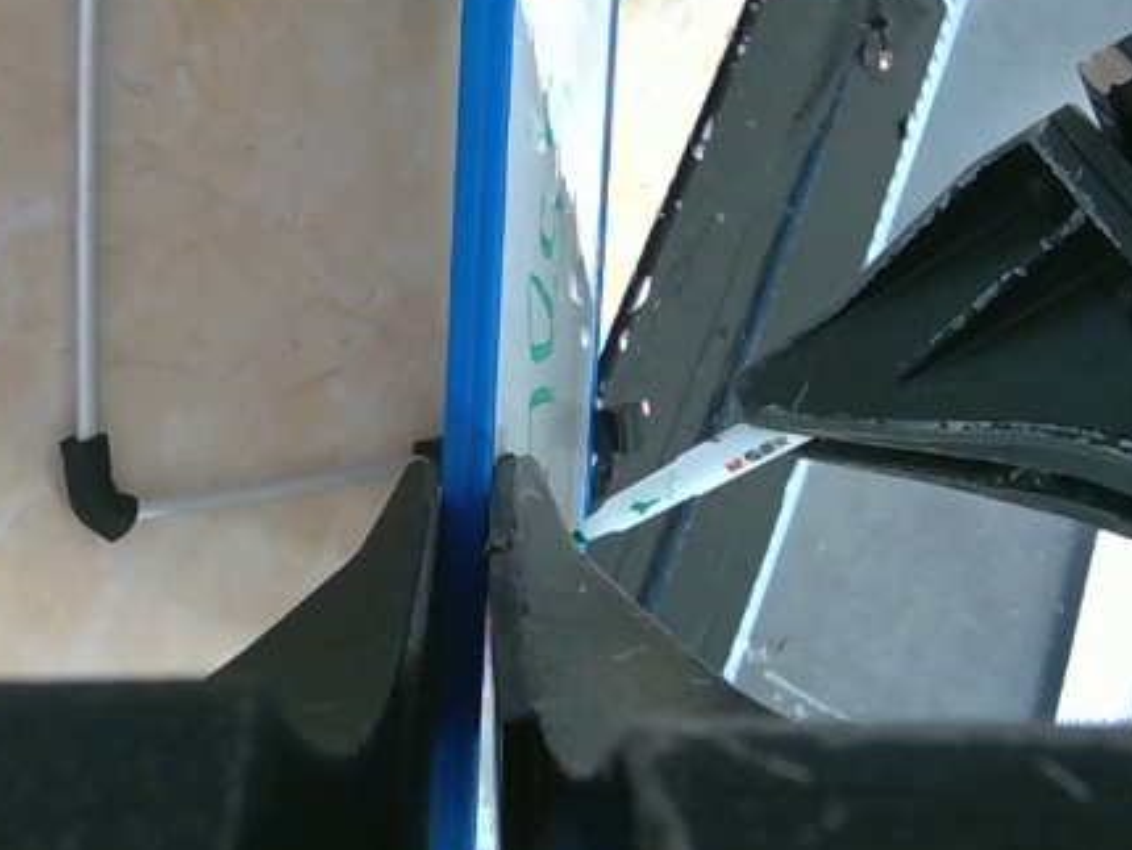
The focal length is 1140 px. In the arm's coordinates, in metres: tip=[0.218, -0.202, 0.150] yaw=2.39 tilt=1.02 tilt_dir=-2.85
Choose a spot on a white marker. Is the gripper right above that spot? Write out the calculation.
White marker: pixel (741, 451)
Spot straight below the gripper: (73, 404)
Gap right in the picture ≈ 0.111 m
Gap up in the picture ≈ -0.009 m
Picture right, in the arm's axes = (cos(yaw), sin(yaw)) = (cos(2.39), sin(2.39)) = (-0.731, 0.683)
Picture up, in the arm's axes = (-sin(yaw), cos(yaw)) = (-0.683, -0.731)
Move = gap right × picture right + gap up × picture up = 0.111 × (-0.731, 0.683) + (-0.009) × (-0.683, -0.731) = (-0.075, 0.082) m
New position = tip + move = (0.218, -0.202) + (-0.075, 0.082) = (0.143, -0.120) m
Distance to move = √((-0.075)² + 0.082²) = 0.111 m
Lined up (within 0.02 m)? 0.111 ≥ 0.02, so no
